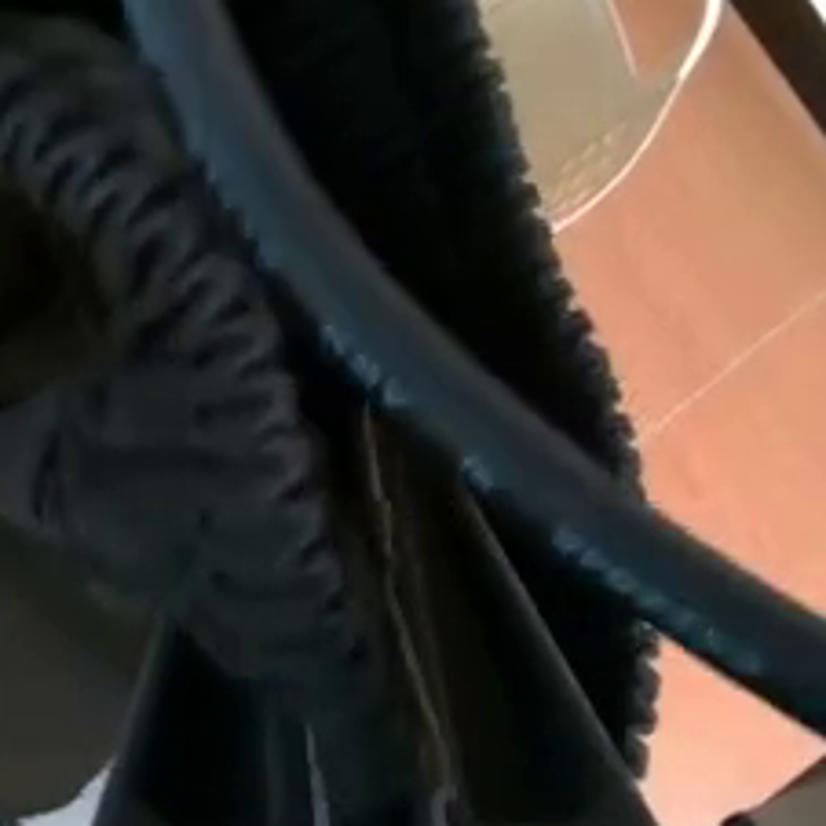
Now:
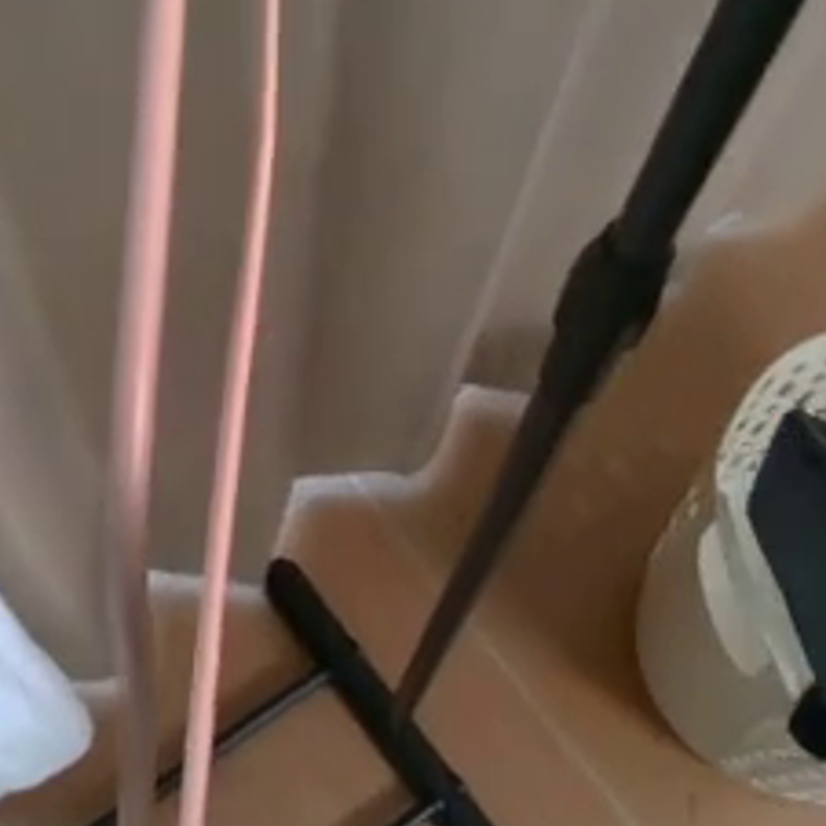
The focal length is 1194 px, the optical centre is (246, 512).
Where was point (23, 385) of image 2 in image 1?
out of view
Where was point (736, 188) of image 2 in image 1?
out of view
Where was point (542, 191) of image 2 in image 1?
out of view
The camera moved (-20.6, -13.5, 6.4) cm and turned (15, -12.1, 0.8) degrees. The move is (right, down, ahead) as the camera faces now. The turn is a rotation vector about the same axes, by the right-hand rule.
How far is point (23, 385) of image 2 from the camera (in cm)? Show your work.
In image 1: out of view, so can't triangulate
Estimated depth ≈ 71.5 cm
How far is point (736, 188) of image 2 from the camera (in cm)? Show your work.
In image 1: out of view, so can't triangulate
Estimated depth ≈ 127.4 cm
